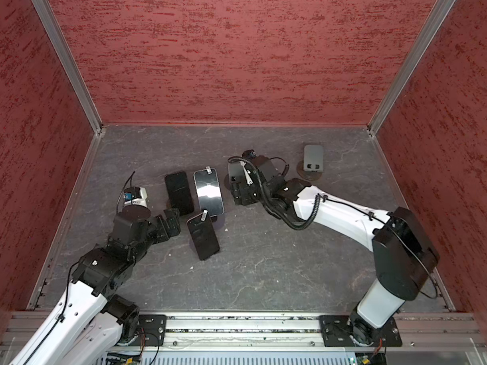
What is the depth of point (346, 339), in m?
0.741
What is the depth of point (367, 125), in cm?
126.8
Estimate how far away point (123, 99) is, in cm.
116.3
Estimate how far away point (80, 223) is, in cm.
95.8
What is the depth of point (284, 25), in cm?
91.8
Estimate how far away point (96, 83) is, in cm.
110.7
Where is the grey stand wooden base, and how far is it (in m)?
(313, 153), 1.038 m
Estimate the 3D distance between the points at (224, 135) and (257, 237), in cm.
45.8
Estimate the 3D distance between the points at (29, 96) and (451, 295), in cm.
137.0
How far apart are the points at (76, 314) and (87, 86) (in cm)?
87.7
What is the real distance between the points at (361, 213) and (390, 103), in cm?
81.6
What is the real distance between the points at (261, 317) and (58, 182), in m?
0.785
